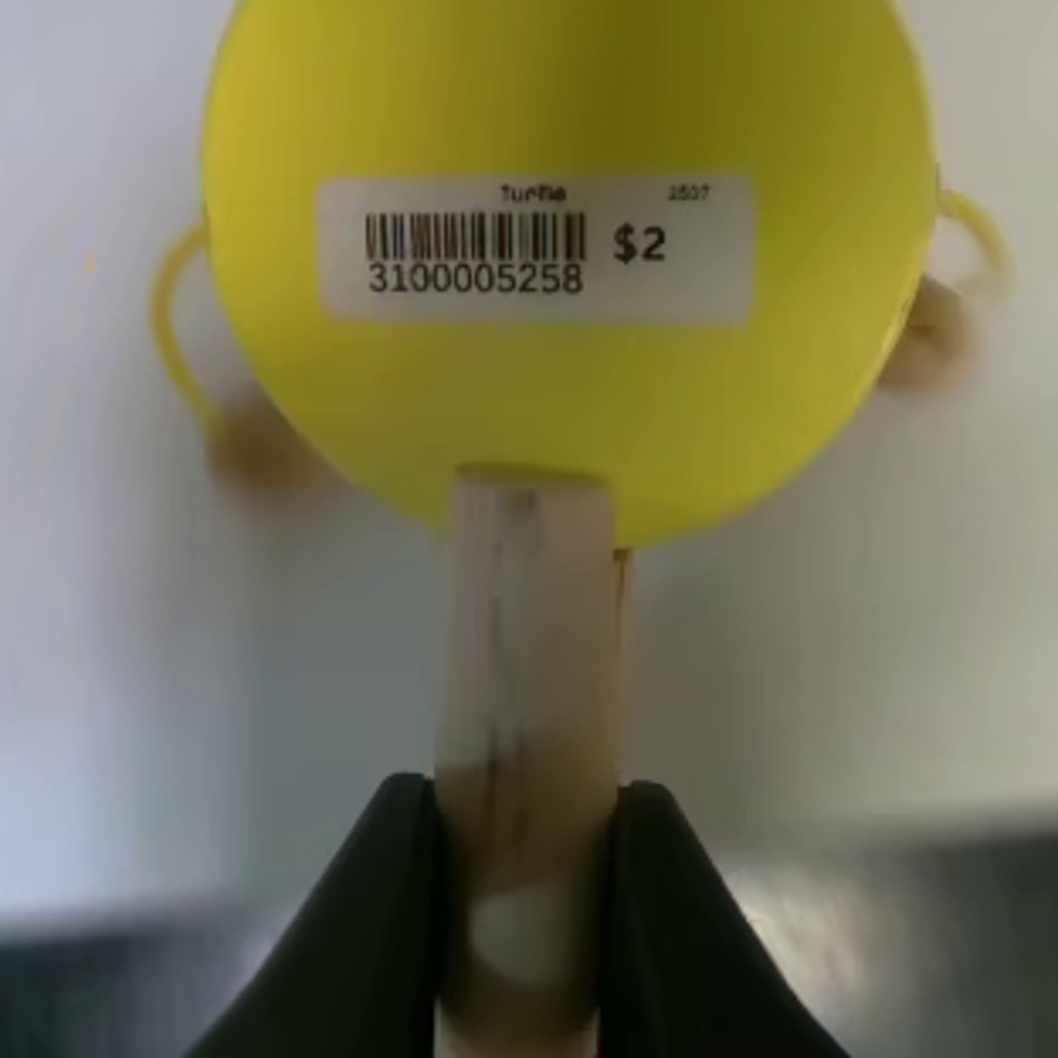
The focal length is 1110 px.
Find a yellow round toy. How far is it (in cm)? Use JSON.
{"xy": [564, 178], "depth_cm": 8.2}
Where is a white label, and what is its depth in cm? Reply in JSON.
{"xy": [537, 242], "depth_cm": 8.3}
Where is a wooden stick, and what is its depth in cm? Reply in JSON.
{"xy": [537, 683], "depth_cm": 8.6}
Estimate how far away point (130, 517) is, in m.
0.123
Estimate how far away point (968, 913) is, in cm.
20.6
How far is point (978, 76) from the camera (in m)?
0.125
